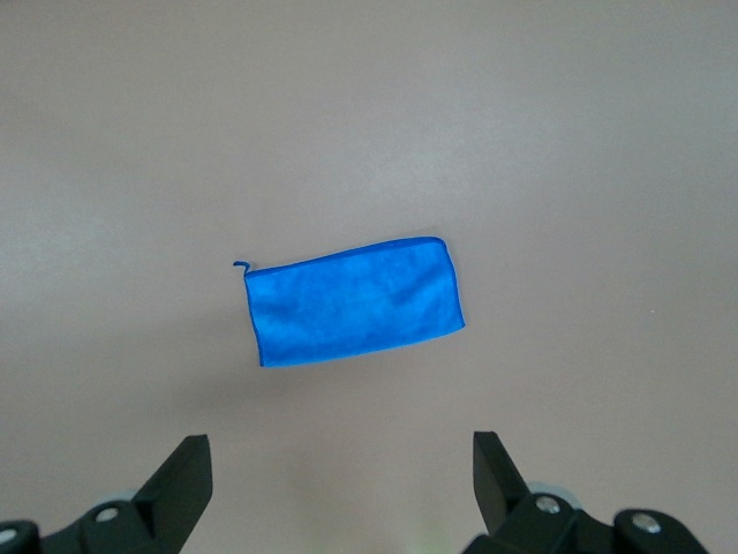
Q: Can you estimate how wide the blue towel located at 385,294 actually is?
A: ~14.8 centimeters
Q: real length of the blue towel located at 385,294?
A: ~29.4 centimeters
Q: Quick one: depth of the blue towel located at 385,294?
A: ~63.6 centimeters
